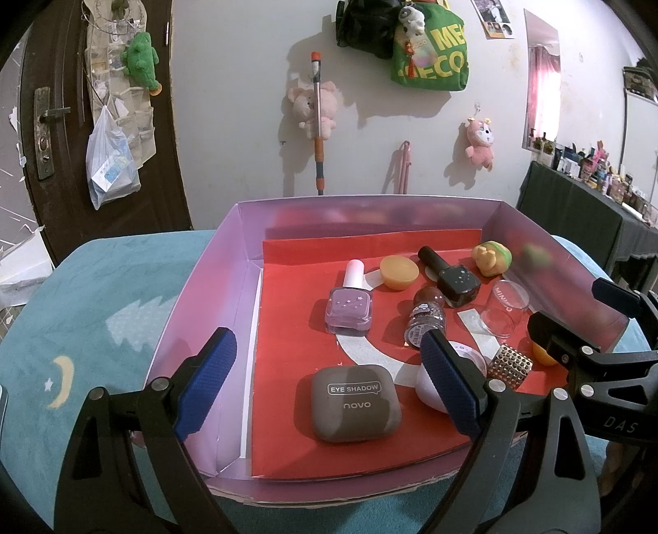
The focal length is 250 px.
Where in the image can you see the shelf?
(572, 204)

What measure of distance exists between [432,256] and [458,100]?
106.9 centimetres

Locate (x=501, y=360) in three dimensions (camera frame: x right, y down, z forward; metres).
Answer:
(0.118, 0.064, 0.136)

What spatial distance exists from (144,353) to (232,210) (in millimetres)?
151

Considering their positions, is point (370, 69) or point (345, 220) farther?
point (370, 69)

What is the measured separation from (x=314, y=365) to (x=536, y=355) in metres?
0.179

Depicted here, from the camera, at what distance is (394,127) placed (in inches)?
37.55

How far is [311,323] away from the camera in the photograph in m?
0.199

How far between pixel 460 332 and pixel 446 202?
0.143 m

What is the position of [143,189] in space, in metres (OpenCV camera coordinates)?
(-0.734, -0.304, 0.775)

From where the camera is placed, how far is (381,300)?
0.723 feet

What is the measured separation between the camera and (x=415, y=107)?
2.930 feet

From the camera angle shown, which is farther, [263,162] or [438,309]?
[263,162]

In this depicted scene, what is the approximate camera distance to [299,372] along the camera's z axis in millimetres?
161

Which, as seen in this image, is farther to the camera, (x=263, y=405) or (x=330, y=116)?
(x=330, y=116)

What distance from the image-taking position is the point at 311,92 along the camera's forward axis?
0.810 metres

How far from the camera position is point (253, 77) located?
0.812 metres

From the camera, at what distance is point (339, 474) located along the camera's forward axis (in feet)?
0.331
